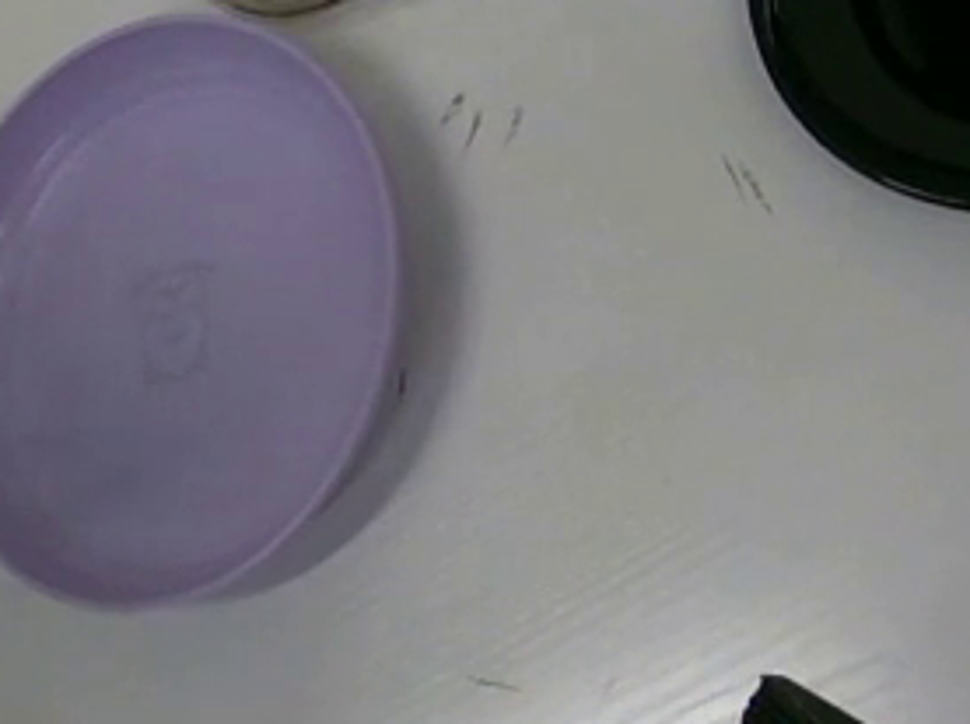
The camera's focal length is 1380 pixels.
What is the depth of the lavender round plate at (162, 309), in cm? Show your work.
True size: about 19.7 cm
Opposite edges: (161, 22), (161, 599)
Apparent size = 599 - 22 = 577 px
Distance from the camera = focal length * true size / apparent size = 1380 * 19.7 / 577 = 47.1 cm
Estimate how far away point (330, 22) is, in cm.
45.4
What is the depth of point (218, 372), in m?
0.464
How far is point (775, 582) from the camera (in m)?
0.368
